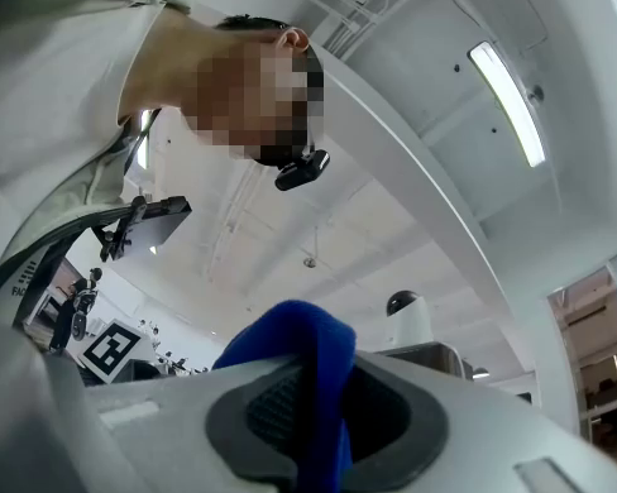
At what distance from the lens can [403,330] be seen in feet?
0.757

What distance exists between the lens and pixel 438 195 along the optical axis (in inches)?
34.42

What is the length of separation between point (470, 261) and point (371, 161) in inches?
40.26

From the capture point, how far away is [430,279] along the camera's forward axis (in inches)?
123.85

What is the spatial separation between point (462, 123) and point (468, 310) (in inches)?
146.56

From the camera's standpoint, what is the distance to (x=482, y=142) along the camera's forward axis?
5.542ft

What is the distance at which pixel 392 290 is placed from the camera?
362.1cm

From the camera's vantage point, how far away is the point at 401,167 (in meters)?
0.851

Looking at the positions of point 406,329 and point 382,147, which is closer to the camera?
point 406,329

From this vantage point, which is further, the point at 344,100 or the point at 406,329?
the point at 344,100

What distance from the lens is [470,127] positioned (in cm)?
164.0

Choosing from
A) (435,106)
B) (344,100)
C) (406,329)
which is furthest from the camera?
(435,106)

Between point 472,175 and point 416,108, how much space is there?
123.6cm

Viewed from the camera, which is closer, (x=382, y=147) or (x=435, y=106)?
(x=382, y=147)

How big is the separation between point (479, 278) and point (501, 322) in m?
1.099

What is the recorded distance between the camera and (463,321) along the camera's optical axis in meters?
3.456

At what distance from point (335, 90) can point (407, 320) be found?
930 millimetres

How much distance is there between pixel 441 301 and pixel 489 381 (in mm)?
3634

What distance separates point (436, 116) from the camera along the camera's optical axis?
1.720m

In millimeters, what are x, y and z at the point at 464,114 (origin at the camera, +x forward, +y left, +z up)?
(1526, -1735, 1568)

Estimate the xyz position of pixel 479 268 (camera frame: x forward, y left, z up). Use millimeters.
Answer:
(1098, -1277, -157)

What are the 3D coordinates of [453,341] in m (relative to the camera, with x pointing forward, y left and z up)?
(3.902, -3.819, -2.567)

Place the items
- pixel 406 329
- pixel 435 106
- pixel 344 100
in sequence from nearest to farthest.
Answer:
1. pixel 406 329
2. pixel 344 100
3. pixel 435 106
